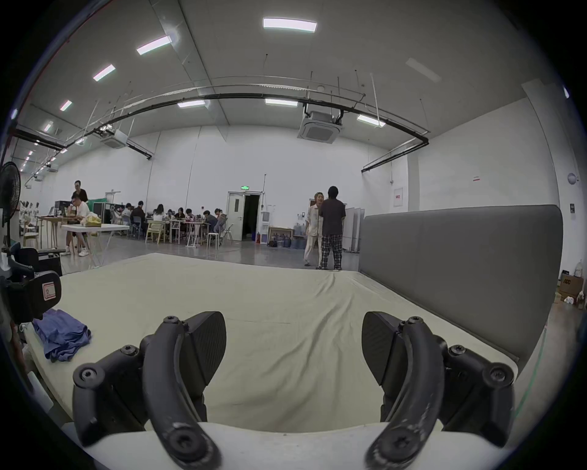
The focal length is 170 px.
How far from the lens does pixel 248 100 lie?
197.48 inches

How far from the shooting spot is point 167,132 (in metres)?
6.24

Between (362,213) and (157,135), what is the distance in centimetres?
1064.0

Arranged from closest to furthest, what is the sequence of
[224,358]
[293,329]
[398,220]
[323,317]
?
[224,358] < [293,329] < [323,317] < [398,220]

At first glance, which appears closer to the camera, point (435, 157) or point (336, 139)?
point (435, 157)

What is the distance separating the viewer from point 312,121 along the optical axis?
11.469 ft

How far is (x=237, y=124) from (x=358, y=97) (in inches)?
208.32

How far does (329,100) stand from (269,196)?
4.39 meters

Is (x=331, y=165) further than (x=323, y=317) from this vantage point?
Yes

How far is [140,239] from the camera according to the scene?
14.394 feet

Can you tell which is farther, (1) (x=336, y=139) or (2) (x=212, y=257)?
(1) (x=336, y=139)

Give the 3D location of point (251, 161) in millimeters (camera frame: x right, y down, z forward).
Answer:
(-1810, -3192, 6934)

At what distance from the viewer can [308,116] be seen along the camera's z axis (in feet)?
11.60

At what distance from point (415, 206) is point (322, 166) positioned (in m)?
4.63

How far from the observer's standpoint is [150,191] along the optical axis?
635.9 centimetres

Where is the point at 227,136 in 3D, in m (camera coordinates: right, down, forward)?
(-2.984, -4.444, 6.683)

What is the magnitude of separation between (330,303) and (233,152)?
773.1 centimetres

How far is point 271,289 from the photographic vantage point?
3.028 ft

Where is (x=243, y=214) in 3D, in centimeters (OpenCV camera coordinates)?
(-211.2, -86.0, 717.9)

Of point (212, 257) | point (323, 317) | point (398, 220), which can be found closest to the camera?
point (323, 317)

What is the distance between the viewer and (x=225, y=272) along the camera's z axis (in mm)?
1123

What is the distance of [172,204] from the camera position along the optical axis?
6.58 meters

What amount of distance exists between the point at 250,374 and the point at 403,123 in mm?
7475
